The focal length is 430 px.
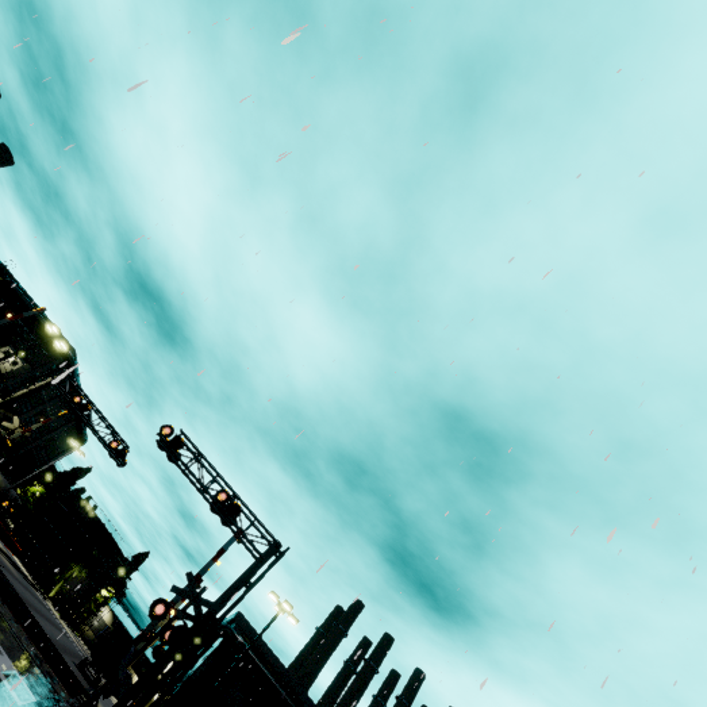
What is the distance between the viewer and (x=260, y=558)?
63.1ft

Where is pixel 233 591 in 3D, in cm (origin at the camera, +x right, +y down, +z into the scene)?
(-535, 1014, 1804)

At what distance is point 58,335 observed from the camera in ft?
99.2

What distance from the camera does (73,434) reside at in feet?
199

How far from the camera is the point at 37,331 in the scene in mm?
46604

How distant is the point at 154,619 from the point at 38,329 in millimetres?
44637

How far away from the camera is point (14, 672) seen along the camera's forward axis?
420 inches

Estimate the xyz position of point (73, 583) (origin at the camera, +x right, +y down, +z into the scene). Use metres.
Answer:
(-48.29, 38.97, 70.16)

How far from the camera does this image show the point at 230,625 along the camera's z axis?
3883 centimetres

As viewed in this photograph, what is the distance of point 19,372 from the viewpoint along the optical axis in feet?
142

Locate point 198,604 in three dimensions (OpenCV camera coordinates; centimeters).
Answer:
(-611, 957, 1603)

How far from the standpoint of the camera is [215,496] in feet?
63.5

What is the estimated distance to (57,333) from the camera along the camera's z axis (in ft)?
97.2
